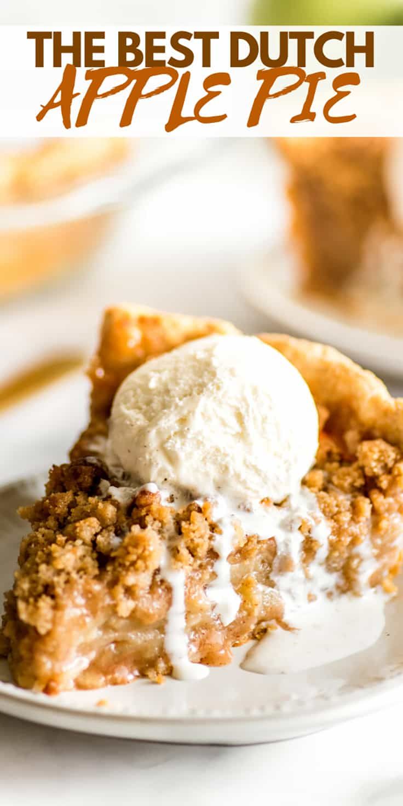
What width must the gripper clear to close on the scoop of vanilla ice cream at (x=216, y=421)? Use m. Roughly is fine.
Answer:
0.05
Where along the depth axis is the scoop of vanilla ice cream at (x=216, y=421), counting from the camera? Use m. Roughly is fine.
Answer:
0.36
